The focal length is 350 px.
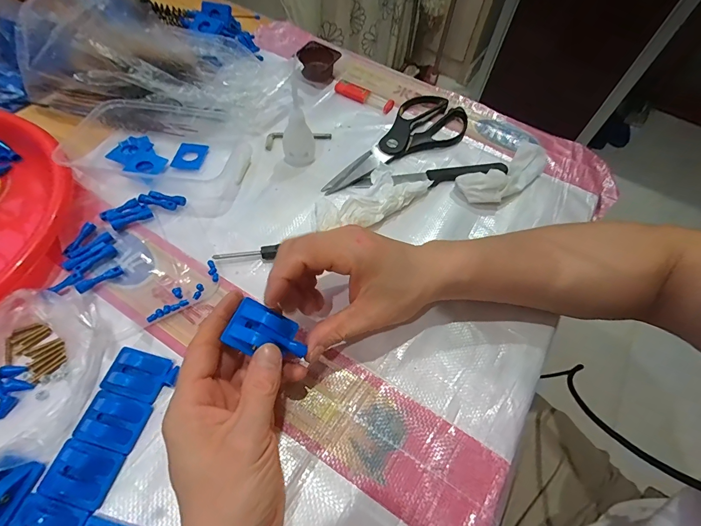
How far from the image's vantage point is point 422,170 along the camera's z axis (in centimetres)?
42.0

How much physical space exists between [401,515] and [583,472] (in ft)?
1.096

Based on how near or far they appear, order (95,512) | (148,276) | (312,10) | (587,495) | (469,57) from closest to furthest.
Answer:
1. (95,512)
2. (148,276)
3. (587,495)
4. (312,10)
5. (469,57)

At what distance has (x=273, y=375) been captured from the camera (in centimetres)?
22.1

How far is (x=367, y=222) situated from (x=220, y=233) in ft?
0.489

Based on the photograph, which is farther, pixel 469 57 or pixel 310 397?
pixel 469 57

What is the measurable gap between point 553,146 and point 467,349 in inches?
12.49

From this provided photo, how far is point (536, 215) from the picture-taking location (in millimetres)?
402

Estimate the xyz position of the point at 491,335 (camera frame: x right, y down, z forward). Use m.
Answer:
(0.127, 0.066, 0.316)

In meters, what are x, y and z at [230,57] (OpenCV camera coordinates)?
(-0.156, -0.268, 0.458)

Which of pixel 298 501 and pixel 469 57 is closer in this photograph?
pixel 298 501

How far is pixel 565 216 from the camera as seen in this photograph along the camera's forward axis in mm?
409

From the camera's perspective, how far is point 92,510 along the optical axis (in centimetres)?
23.2

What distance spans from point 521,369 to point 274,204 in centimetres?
28.7

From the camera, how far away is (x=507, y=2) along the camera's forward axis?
1.421 meters

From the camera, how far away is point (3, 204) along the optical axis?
1.167 feet

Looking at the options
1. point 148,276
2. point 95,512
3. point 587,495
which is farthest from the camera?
point 587,495

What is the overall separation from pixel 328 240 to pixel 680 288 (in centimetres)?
29.0

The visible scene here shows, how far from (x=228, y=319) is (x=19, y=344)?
0.198 metres

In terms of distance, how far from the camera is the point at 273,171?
40.2 cm

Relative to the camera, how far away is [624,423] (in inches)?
55.29

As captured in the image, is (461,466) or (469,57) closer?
(461,466)

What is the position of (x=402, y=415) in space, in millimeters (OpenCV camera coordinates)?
(41, 119, 275)
